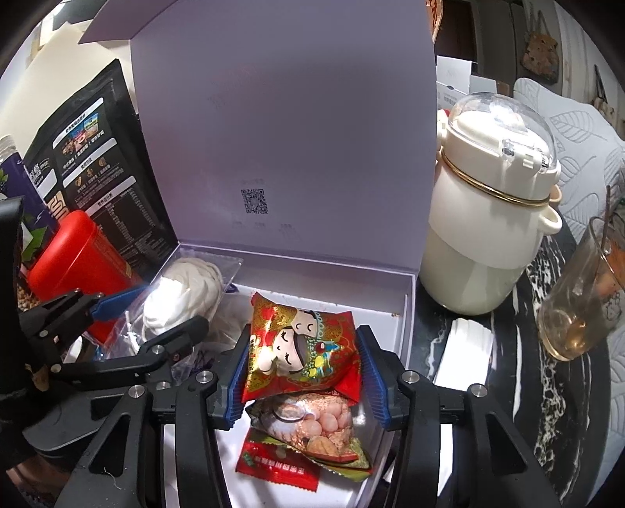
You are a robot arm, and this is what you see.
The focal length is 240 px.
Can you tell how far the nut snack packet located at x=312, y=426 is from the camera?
I'd estimate 9.2 cm.

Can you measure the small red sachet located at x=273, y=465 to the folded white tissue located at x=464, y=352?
It's about 15.3 cm.

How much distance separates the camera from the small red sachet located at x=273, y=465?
Looks like 12.1 cm.

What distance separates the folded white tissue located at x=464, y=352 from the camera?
The depth is 13.5 cm.

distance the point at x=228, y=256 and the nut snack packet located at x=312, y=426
Straight line: 15.0 cm.

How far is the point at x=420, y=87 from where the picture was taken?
7.8 cm.

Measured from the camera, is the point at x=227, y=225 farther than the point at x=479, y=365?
Yes.

